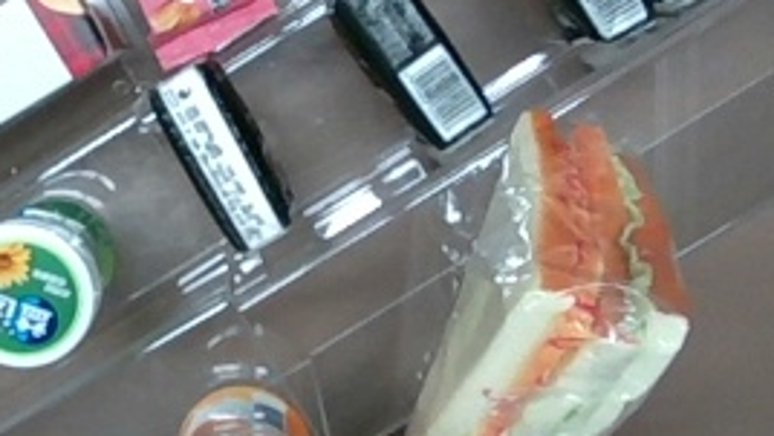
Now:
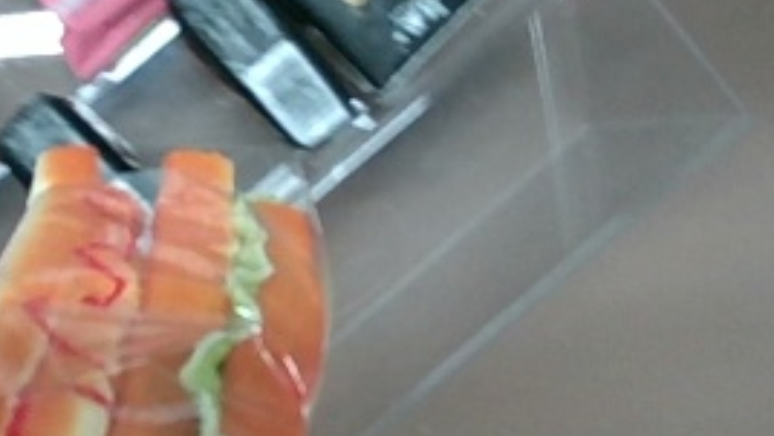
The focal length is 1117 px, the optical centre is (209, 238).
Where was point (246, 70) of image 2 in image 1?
out of view
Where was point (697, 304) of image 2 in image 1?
out of view
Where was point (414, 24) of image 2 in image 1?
out of view
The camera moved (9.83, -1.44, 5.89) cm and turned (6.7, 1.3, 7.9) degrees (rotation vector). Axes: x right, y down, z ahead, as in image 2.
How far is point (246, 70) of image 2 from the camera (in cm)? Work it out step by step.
Match in image 1: out of view, so can't triangulate
Depth by eye ≈ 36.3 cm
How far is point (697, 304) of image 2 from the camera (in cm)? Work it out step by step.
Match in image 1: out of view, so can't triangulate
Depth by eye ≈ 50.8 cm
